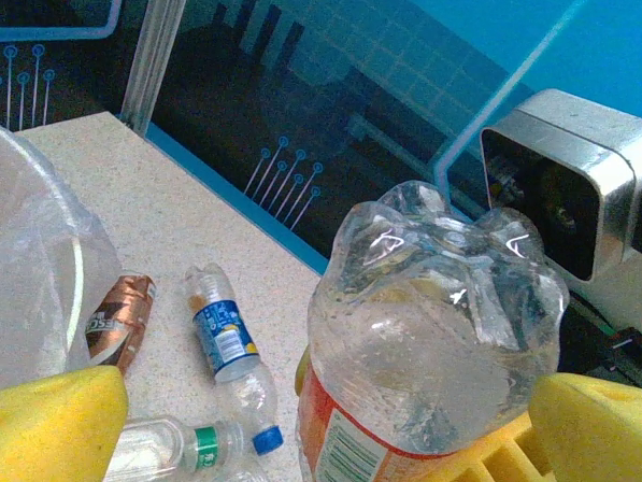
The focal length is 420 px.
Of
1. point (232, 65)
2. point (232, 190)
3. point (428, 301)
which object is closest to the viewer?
point (428, 301)

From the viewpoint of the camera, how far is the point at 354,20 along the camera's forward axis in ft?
1.871

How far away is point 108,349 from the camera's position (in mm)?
408

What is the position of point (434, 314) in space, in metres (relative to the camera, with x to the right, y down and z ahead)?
(0.022, 0.015, 0.082)

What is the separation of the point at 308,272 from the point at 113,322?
13.36 inches

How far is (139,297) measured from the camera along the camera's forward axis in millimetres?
451

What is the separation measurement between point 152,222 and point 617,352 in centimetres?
59.4

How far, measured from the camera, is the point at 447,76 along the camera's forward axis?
0.555 metres

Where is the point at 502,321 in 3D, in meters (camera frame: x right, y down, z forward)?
(0.037, 0.016, 0.084)

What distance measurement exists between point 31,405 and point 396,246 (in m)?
0.074

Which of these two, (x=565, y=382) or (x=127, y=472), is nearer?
(x=565, y=382)

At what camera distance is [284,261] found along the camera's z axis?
27.27 inches

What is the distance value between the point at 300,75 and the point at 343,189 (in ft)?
0.622

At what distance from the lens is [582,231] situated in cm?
10.9

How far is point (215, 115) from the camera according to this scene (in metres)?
0.729

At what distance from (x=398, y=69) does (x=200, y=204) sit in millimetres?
371

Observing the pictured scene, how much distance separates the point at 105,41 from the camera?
2.067 feet

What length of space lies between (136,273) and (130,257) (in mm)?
99

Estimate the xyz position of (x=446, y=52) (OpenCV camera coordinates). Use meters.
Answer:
(0.165, -0.248, 0.543)

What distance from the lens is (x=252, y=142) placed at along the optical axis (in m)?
0.723

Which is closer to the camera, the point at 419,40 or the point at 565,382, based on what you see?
the point at 565,382

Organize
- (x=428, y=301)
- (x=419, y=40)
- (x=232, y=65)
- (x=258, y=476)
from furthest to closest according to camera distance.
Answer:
(x=232, y=65)
(x=419, y=40)
(x=258, y=476)
(x=428, y=301)

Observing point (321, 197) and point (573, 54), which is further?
point (321, 197)
